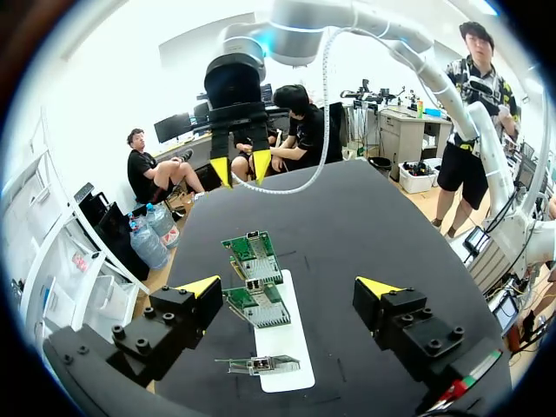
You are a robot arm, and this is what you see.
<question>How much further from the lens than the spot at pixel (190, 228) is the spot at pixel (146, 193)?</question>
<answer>About 38.3 in</answer>
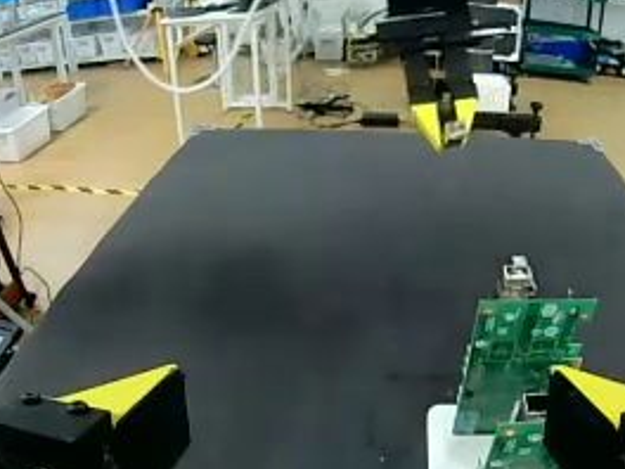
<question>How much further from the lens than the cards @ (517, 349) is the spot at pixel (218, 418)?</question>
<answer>About 4.2 in</answer>
